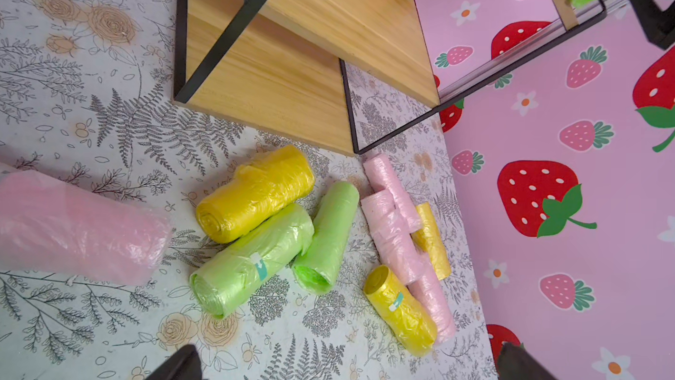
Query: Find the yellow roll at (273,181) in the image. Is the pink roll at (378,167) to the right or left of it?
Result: right
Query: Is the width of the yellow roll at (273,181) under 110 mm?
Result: yep
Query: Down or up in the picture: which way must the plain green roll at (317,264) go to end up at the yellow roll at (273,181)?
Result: up
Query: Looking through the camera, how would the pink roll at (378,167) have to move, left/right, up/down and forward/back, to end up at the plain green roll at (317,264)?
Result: left: 83 mm; down: 111 mm; back: 154 mm
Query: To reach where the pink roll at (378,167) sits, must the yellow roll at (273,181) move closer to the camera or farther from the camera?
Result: farther
